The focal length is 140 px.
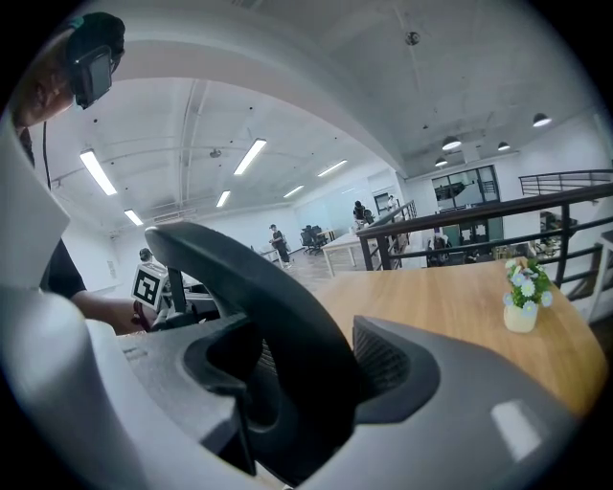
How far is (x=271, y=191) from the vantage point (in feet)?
19.66

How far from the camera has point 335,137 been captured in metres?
4.01

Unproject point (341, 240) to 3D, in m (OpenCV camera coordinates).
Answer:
(0.628, -0.057, 2.629)

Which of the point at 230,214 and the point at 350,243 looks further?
the point at 230,214

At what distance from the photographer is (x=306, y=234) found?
5.82 meters

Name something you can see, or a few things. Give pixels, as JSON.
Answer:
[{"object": "railing", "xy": [497, 215]}, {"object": "small potted flower", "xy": [522, 300]}]

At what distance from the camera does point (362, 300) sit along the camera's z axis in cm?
65.9

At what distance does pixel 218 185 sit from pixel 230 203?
3.202ft

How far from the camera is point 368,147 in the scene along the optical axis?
6.840 ft

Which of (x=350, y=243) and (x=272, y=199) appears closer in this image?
(x=350, y=243)

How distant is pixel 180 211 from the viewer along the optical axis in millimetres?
4046

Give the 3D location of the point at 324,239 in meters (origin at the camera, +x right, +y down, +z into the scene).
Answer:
(0.675, -0.163, 5.781)

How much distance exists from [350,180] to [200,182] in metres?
5.38

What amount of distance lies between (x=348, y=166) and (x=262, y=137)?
11.458 ft

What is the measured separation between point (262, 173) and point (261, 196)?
1.10 m

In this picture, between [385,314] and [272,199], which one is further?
[272,199]

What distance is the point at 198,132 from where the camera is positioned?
2.10 m

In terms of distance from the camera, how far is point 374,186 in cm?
511.2
